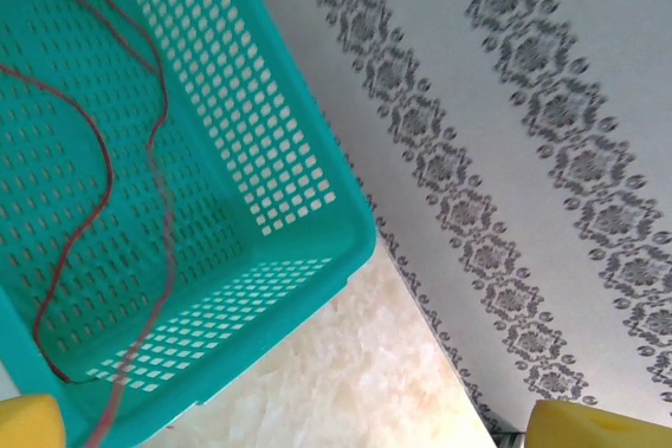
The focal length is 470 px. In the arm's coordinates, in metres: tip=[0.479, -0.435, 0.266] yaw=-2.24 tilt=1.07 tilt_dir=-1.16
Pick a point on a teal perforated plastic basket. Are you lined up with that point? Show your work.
Teal perforated plastic basket: pixel (276, 225)
Where the gripper would land, going straight down: (74, 441)
Error right in the image ≈ 0.152 m
Error up in the image ≈ 0.178 m
Image right, in the arm's axes = (cos(yaw), sin(yaw)) = (cos(-2.24), sin(-2.24)) = (-0.620, -0.784)
Image up, in the arm's axes = (-sin(yaw), cos(yaw)) = (0.784, -0.620)
Move = error right * image right + error up * image up = 0.152 * (-0.620, -0.784) + 0.178 * (0.784, -0.620) = (0.045, -0.230) m
Target = tip + move = (0.479, -0.435) + (0.045, -0.230) = (0.524, -0.665) m
Length of the move = sqrt(0.045^2 + (-0.230)^2) = 0.234 m
Lined up (within 0.02 m)? 0.234 >= 0.02, so no
